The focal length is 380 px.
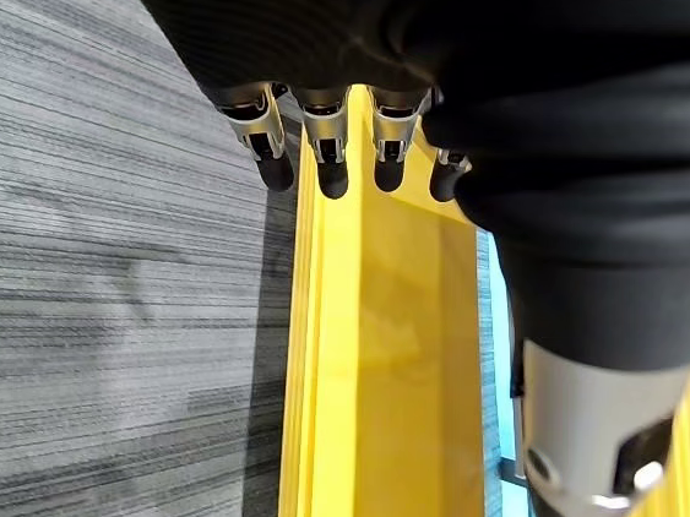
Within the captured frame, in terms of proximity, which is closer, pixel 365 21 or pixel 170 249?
pixel 365 21

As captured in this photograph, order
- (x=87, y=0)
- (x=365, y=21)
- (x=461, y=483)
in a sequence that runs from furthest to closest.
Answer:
(x=461, y=483) > (x=87, y=0) > (x=365, y=21)

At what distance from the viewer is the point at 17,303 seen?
458 mm

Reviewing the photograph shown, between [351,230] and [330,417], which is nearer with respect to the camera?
[330,417]

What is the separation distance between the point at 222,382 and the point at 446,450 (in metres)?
0.397

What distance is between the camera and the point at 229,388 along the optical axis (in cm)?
61.3

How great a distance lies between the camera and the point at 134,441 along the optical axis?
50.9cm

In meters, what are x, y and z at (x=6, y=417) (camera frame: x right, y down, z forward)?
(-0.375, 0.177, 0.431)

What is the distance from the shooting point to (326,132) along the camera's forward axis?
14.5 centimetres

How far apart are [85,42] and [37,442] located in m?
0.531

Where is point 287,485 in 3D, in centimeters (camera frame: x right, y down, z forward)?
(-7.2, 28.7, 47.8)

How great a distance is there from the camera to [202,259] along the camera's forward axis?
0.623 m

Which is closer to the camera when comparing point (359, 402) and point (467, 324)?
point (359, 402)

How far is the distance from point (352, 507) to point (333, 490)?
4.3 centimetres

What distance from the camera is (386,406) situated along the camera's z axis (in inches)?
22.43

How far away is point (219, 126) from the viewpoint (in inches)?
27.12

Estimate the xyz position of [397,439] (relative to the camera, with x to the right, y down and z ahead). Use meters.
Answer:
(0.081, 0.276, 0.573)

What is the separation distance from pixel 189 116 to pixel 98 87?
12.8 cm

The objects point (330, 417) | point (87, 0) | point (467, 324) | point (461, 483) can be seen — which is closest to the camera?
point (330, 417)

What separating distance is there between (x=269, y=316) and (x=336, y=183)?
0.544 meters

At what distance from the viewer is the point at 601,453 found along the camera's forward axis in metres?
0.063

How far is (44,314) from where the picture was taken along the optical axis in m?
0.473

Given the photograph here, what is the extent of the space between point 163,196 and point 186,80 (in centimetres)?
21.3
